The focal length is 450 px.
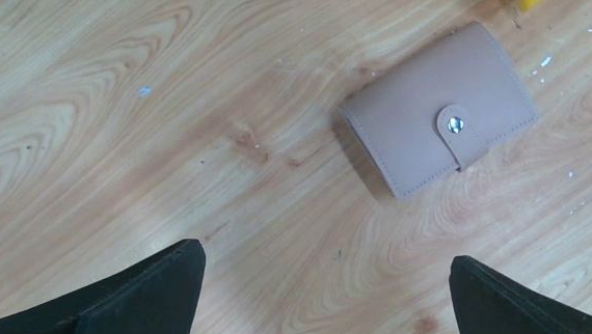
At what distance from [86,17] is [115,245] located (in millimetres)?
155

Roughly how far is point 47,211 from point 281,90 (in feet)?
0.579

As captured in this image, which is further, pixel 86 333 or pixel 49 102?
pixel 49 102

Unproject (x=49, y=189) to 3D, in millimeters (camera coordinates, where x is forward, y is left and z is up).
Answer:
(307, 165, -15)

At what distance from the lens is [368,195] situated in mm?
298

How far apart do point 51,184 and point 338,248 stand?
0.645 ft

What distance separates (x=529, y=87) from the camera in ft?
0.983

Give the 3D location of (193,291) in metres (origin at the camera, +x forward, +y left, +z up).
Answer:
(0.157, 0.036, -0.044)

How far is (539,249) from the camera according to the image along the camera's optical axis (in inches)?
11.41

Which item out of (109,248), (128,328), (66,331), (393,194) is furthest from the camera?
(109,248)

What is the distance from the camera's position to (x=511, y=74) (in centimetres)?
27.6

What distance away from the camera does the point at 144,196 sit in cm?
30.4

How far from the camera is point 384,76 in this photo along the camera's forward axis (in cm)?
29.8

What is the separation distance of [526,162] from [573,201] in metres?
0.042

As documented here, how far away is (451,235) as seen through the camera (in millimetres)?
293

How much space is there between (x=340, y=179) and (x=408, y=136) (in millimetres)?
55

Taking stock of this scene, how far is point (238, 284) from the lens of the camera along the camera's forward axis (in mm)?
297

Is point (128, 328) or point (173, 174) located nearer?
point (128, 328)

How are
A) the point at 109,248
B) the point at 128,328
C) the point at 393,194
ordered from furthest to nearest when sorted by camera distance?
1. the point at 109,248
2. the point at 393,194
3. the point at 128,328

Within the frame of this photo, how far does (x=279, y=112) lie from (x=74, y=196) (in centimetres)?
14.9

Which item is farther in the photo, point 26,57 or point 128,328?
point 26,57

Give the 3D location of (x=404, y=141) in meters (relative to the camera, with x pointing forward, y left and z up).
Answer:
(0.274, -0.067, 0.015)

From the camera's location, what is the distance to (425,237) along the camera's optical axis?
0.294 m
